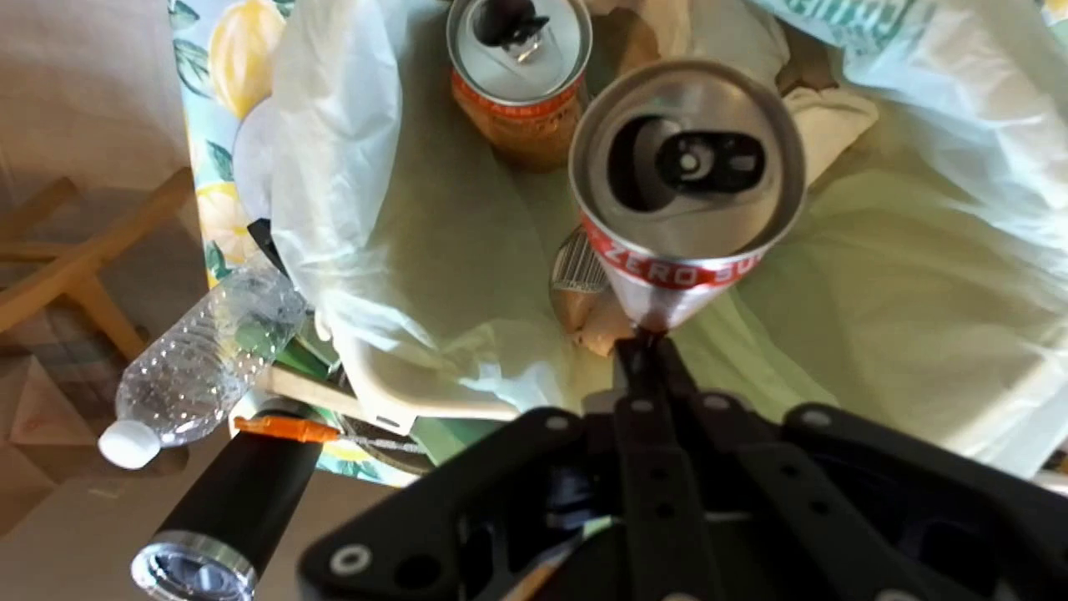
Which way would a fan aimed from the orange can @ 517,40 at the crushed silver can @ 687,153 push the air, left or right as seen by the camera?
a. left
b. right
b
If a waterline drawn on the image rose steadily from its bottom edge, which of the crushed silver can @ 687,153 or the orange can @ 517,40 would it reach first?
a. the orange can
b. the crushed silver can
b
Slicing the image top to bottom at a point between the crushed silver can @ 687,153 and the orange can @ 517,40, would the orange can @ 517,40 be in the left or right half?
a. right
b. left
b
